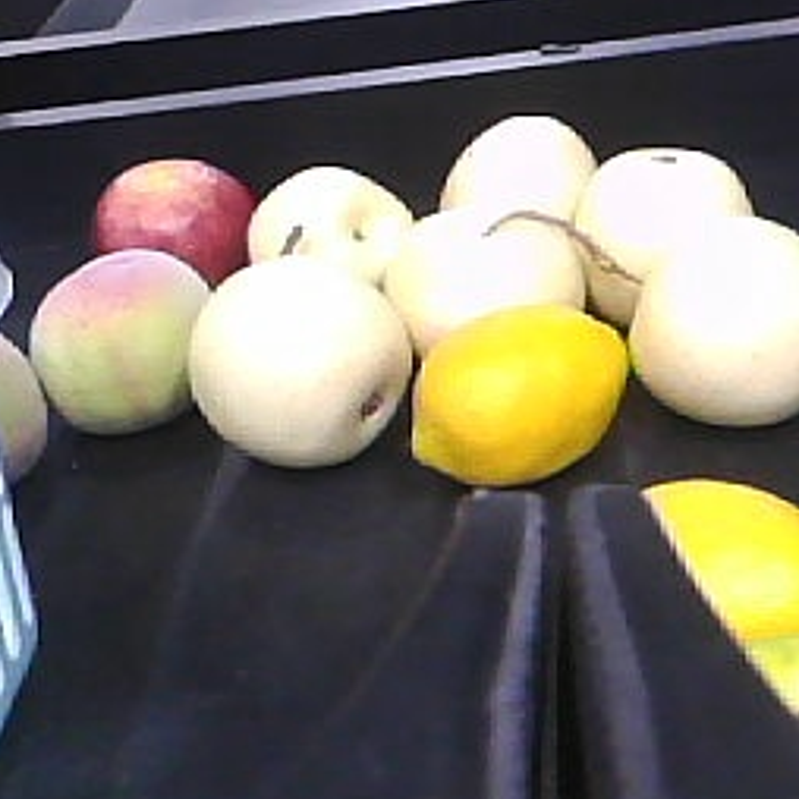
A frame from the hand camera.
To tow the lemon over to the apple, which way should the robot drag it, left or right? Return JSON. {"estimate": "left"}
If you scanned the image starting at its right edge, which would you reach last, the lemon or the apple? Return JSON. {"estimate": "the apple"}
